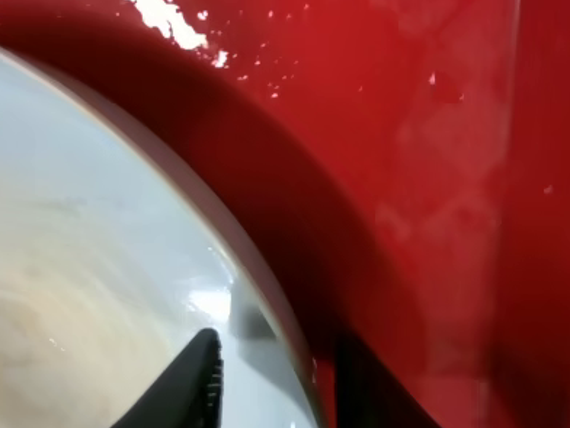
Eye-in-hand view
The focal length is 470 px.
[request] Relative to the wet red tray seen at <428, 136>, is the orange-smeared plate seen at <35, 208> up or down in the image?
[reply] down
[request] which direction does the wet red tray seen at <428, 136> need to be dragged to reach the orange-smeared plate seen at <35, 208>, right or left?
[reply] left
